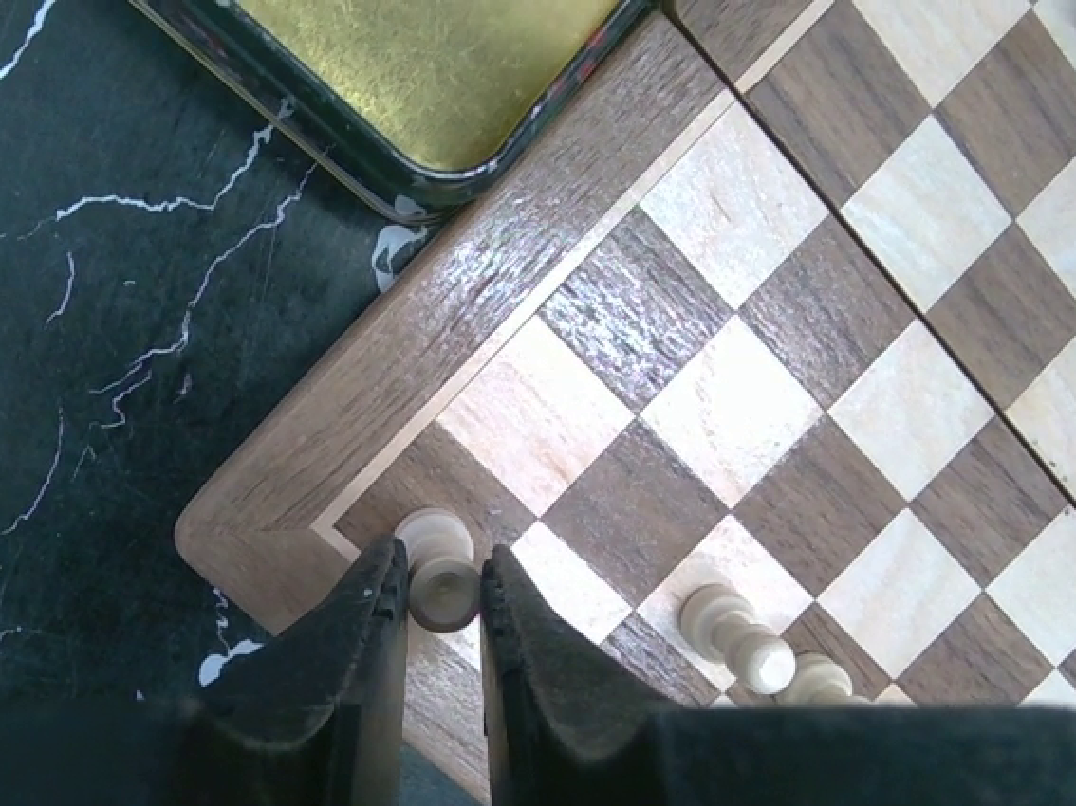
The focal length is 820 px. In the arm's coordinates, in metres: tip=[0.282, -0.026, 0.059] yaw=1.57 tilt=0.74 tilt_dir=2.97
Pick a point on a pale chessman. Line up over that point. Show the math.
Pale chessman: pixel (433, 539)
Spot straight below the gripper: (443, 560)
Offset right in the image ≈ 0.000 m
Offset up in the image ≈ 0.001 m
Image right, in the arm's axes = (cos(yaw), sin(yaw)) = (cos(1.57), sin(1.57)) = (0.001, 1.000)
Image up, in the arm's axes = (-sin(yaw), cos(yaw)) = (-1.000, 0.001)
Move = offset right × image right + offset up × image up = 0.000 × (0.001, 1.000) + 0.001 × (-1.000, 0.001) = (-0.001, 0.000) m
Target = tip + move = (0.282, -0.026) + (-0.001, 0.000) = (0.281, -0.026) m
Length of the move = √((-0.001)² + 0.000²) = 0.001 m
Lined up to begin with (within 0.02 m)? 0.001 < 0.02, so yes
